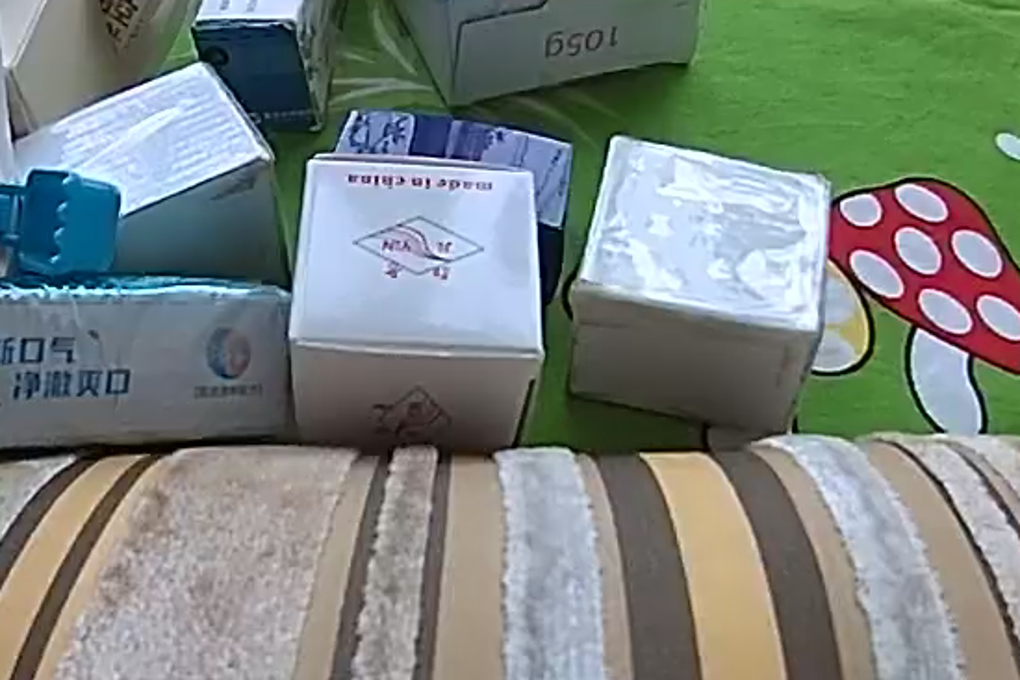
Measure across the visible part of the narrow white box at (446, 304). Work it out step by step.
Actual span ≈ 4.0 cm
Edge pixels: (294, 298), (540, 308)
Span in pixels = sqrt((540 - 294)^2 + (308 - 298)^2) = 246 px
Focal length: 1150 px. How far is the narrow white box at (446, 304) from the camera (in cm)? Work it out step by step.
Depth = focal length * actual span / span in pixels = 1150 * 4.0 / 246 = 18.7 cm
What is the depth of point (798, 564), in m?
0.134
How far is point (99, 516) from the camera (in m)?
0.146
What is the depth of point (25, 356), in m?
0.168
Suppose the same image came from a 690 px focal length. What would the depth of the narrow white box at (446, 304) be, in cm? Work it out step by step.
Depth = focal length * actual span / span in pixels = 690 * 4.0 / 246 = 11.2 cm
